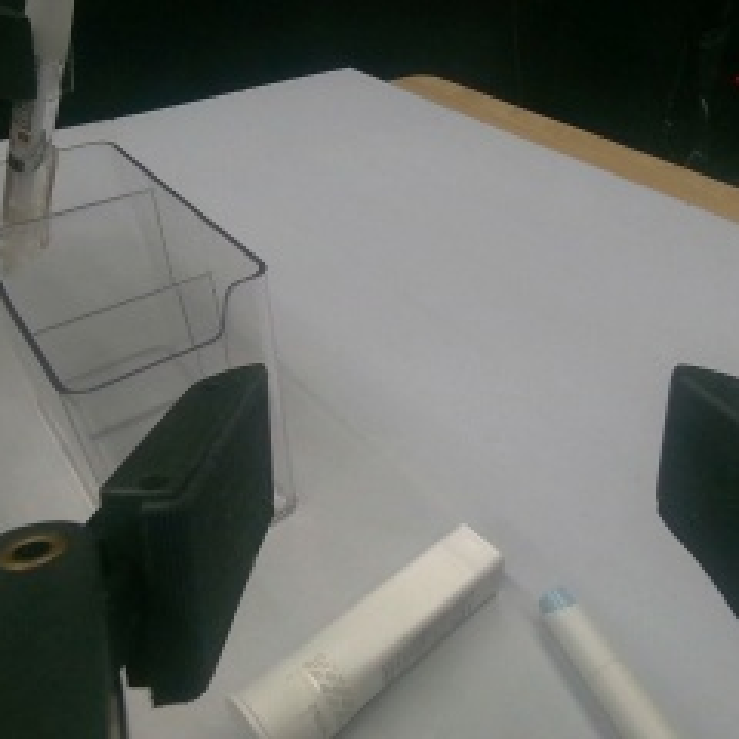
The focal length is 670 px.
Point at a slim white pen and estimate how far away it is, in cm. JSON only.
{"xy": [574, 638], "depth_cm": 19.8}
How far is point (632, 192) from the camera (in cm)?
46.2
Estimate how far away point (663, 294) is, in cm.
36.4
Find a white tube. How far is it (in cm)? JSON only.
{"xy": [300, 700], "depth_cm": 17.1}
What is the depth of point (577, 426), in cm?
28.4
